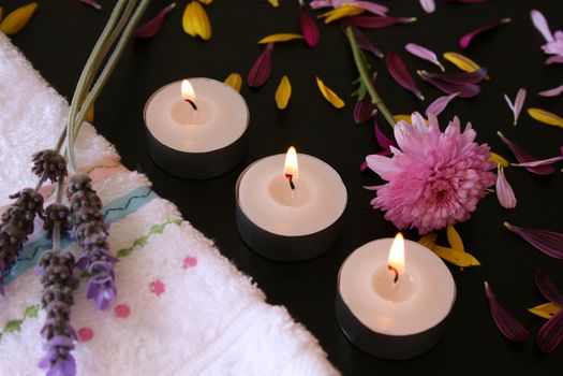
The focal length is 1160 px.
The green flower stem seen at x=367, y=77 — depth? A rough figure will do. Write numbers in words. Four hundred forty-three millimetres.
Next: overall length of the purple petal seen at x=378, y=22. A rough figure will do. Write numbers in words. Twenty-eight millimetres.
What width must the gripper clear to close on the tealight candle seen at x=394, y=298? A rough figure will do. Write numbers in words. Thirty-eight millimetres.
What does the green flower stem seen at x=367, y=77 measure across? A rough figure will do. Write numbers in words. Three millimetres.
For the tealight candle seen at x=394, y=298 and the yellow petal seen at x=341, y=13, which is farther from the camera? The yellow petal.
